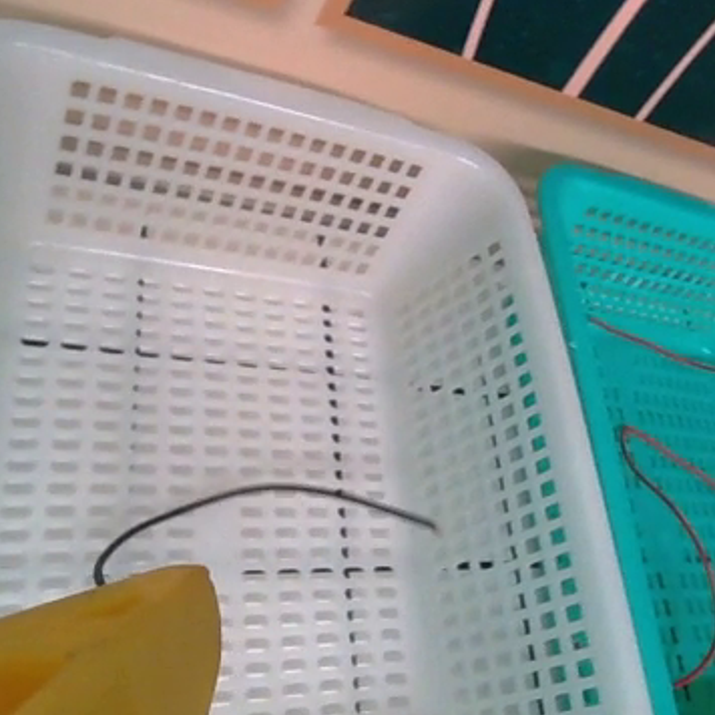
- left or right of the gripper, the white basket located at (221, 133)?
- Left.
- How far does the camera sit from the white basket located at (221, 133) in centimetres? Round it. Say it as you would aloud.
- Thirty-six centimetres.
